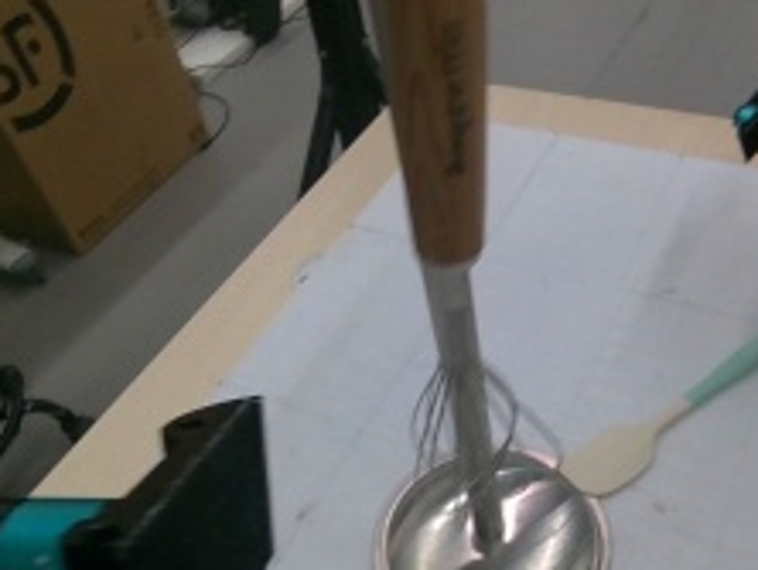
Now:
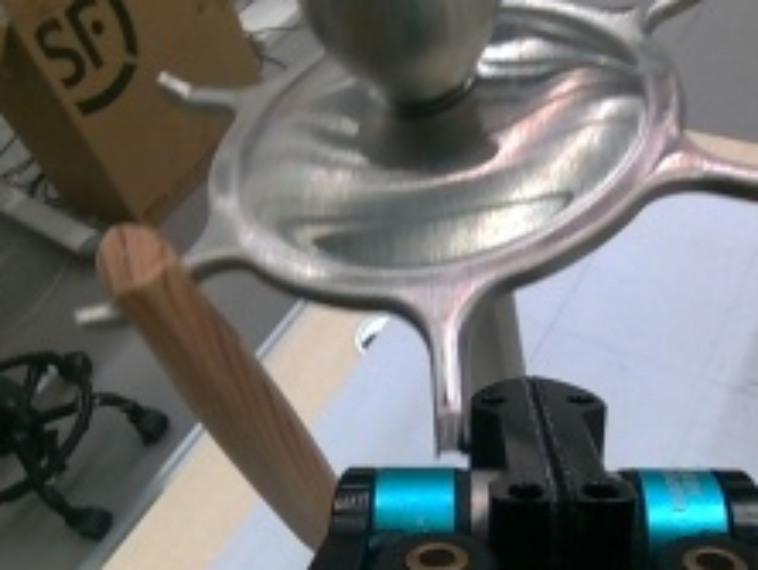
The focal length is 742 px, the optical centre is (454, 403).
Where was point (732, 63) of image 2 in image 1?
[647, 94]
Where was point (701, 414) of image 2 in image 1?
[620, 318]
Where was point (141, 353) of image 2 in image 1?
[75, 365]
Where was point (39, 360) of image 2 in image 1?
out of view
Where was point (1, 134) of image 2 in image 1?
out of view
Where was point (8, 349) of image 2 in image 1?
out of view
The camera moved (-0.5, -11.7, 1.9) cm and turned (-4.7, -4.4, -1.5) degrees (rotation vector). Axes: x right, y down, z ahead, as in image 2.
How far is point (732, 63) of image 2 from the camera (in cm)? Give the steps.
Match in image 1: (647, 94)
Lens distortion: small
With the camera's turn undone = (647, 94) rotated by (4.7, 4.4, 1.5) degrees = (728, 17)
Shift in y = 17 - 63 = -46 px
Pixels from centre = 17 - 403 = -386 px
Depth = (focal length · move down - pixels from centre · move ahead) / shift = (742 · (-11.7) - (-386) · 1.9) / (-46) = (-8681.4 - (-733.4)) / (-46) = -7948 / (-46) = 172.8 cm
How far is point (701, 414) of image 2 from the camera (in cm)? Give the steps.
Match in image 1: (620, 318)
Lens distortion: small
With the camera's turn undone = (620, 318) rotated by (4.7, 4.4, 1.5) degrees = (687, 258)
Shift in y = 258 - 414 = -156 px
Pixels from centre = 258 - 403 = -145 px
Depth = (focal length · move down - pixels from centre · move ahead) / shift = (742 · (-11.7) - (-145) · 1.9) / (-156) = (-8681.4 - (-275.5)) / (-156) = -8405.9 / (-156) = 53.9 cm
